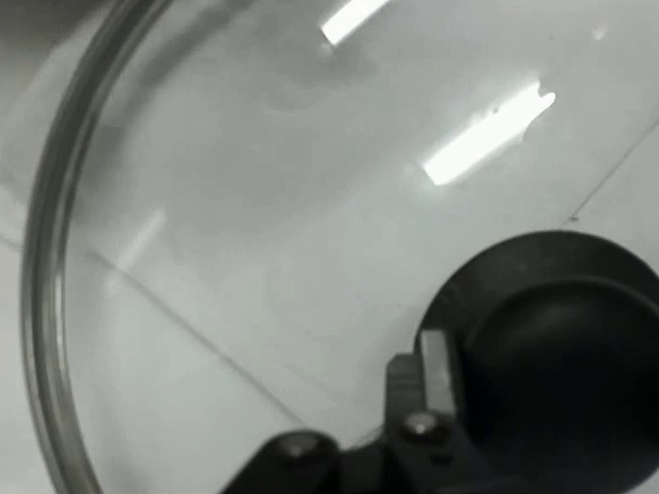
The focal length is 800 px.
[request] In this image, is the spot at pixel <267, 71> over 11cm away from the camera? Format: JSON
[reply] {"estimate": true}
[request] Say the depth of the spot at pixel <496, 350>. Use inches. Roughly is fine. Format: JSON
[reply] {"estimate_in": 6}
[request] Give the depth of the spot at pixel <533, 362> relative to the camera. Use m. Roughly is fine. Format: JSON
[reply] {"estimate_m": 0.16}
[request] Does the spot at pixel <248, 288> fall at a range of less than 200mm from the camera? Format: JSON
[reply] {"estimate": false}
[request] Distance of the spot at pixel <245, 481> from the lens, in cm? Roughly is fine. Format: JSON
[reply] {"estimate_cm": 11}
